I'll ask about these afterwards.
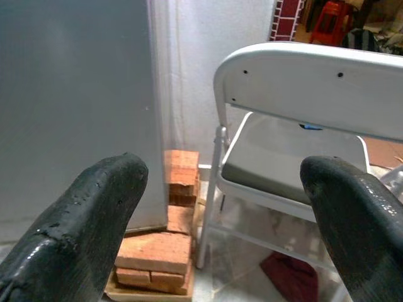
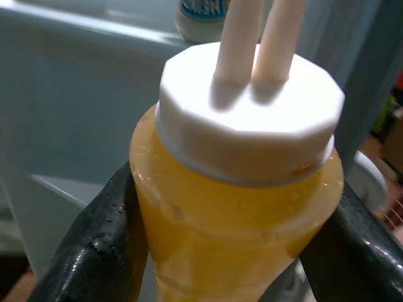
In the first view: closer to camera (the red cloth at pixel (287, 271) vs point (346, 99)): point (346, 99)
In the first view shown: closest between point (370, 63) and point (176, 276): point (370, 63)
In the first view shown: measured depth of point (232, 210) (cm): 105.0
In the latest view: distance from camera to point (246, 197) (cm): 5.7
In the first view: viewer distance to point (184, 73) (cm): 91.2
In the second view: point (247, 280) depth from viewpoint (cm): 7.0
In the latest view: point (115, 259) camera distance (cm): 5.7
